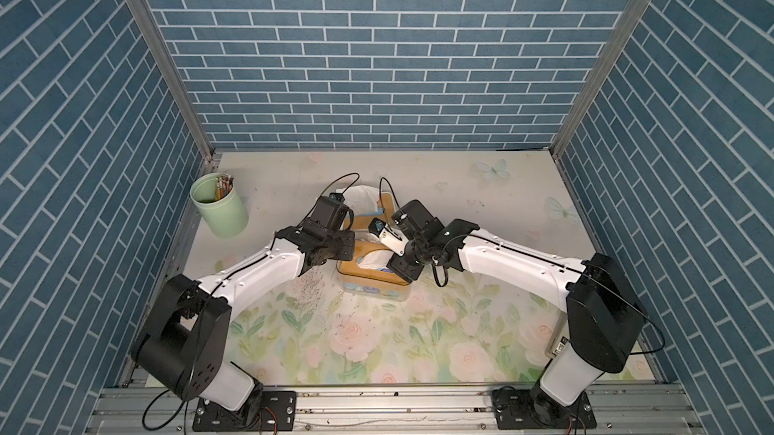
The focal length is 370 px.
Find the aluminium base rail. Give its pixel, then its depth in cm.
(462, 409), 76.8 cm
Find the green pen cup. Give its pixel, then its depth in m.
(226, 216), 0.926 m
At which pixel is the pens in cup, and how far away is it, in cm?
(223, 184), 90.6 cm
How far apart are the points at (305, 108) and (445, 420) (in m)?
0.886
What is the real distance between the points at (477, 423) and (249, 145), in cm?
102.0
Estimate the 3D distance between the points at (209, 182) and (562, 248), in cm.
97.3
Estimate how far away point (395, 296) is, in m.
0.904
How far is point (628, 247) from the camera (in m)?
0.940
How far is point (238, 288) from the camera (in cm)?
49.4
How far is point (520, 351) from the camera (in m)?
0.832
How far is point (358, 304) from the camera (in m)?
0.896
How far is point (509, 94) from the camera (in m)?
1.100
